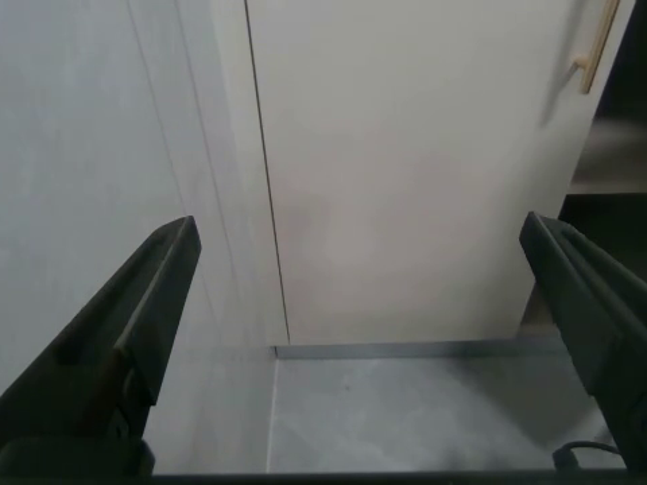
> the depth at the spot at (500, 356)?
84.3 centimeters.
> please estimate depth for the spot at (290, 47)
44.6 centimeters.
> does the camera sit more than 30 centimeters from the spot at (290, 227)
Yes.
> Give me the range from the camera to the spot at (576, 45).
44.0 centimeters.
